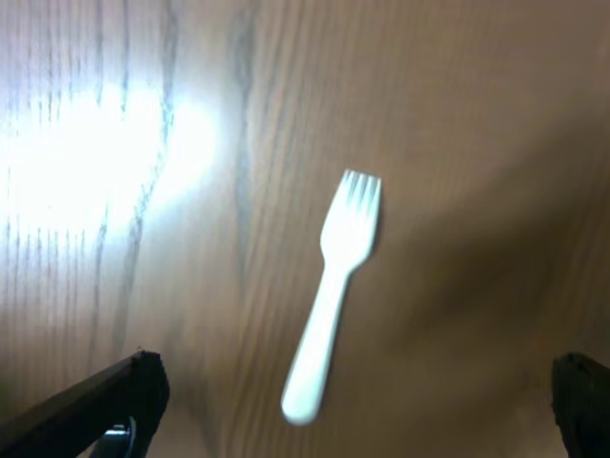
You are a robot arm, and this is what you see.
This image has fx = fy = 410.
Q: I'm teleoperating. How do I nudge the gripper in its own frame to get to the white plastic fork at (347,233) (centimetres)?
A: It's 0.2 centimetres left, 3.3 centimetres down and 14.0 centimetres forward.
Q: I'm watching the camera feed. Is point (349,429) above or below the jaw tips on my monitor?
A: Point (349,429) appears below the jaw tips in the image.
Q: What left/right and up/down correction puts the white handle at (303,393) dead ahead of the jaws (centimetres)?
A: It needs 3.0 centimetres left and 13.4 centimetres down.
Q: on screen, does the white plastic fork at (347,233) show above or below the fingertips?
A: The white plastic fork at (347,233) appears above the fingertips in the photo.
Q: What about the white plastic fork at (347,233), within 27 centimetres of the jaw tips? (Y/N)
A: Y
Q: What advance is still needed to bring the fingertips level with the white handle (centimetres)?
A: 11.6 centimetres along the approach axis.
